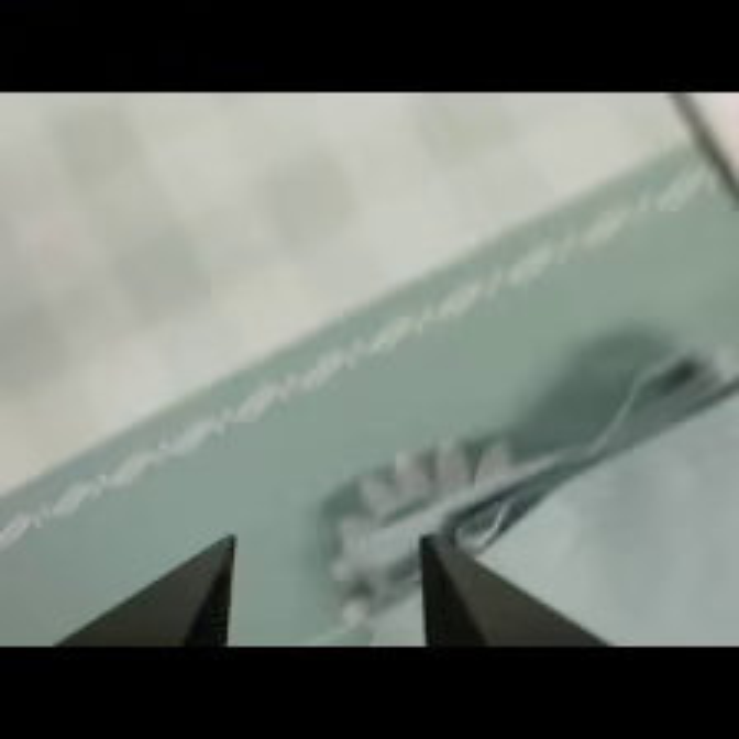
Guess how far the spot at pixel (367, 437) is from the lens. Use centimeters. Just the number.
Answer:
36.0
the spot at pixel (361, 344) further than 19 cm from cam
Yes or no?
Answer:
Yes
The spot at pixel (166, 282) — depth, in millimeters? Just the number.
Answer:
381
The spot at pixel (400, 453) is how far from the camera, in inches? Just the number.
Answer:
14.1
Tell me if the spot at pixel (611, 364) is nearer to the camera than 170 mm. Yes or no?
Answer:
No
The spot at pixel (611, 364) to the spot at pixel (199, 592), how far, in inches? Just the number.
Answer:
9.9
